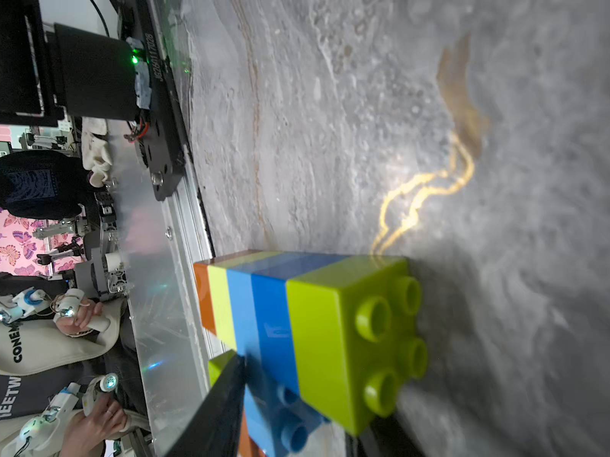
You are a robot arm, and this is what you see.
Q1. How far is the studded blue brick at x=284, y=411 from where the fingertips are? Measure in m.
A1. Approximately 0.016 meters.

